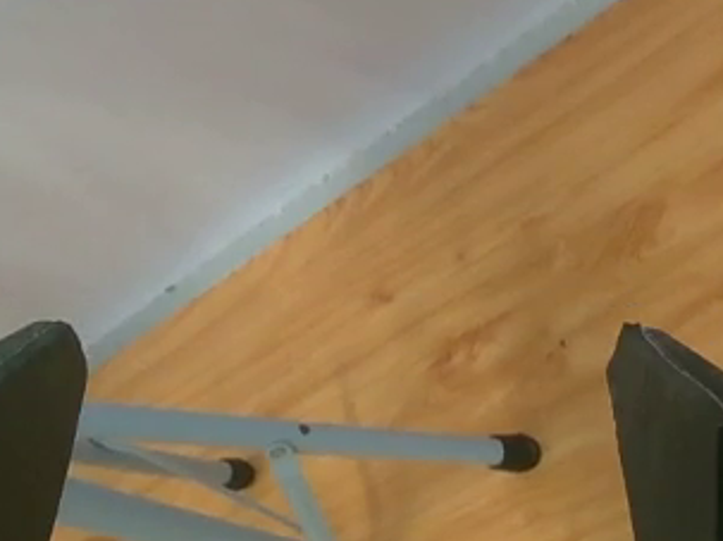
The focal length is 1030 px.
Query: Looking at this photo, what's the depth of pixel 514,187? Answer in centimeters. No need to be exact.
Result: 59 centimeters, roughly.
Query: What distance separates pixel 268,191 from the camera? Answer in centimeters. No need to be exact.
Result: The camera is 71 centimeters from pixel 268,191.
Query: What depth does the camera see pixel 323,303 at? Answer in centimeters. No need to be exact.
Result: About 65 centimeters.
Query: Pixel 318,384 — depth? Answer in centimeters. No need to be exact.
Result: About 63 centimeters from the camera.
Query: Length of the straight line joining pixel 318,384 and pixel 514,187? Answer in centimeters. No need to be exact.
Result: 17 centimeters or so.
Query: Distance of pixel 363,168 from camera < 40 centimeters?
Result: No.
